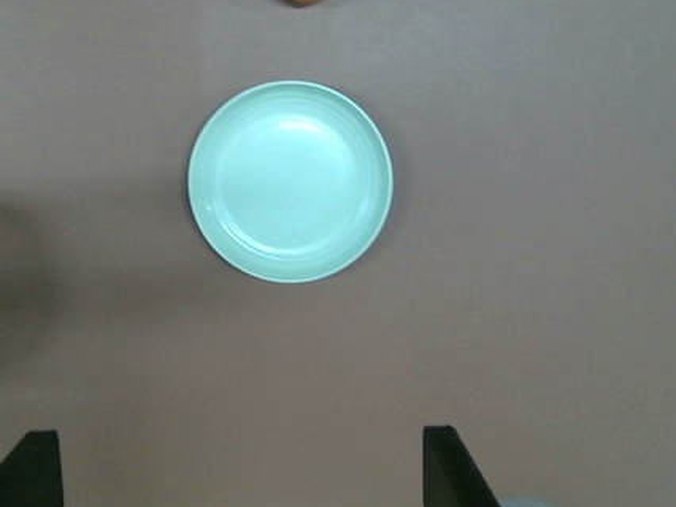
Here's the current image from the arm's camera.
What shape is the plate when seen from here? Round
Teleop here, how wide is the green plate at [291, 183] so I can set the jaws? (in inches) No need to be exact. 8
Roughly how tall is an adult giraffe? An adult giraffe is usually about 4.5 to 5.5 metres tall.
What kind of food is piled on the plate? There is no food on the plate; it's empty.
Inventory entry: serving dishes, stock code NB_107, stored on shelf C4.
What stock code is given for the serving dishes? NB_107
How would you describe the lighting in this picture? Rather dim, with soft shadows
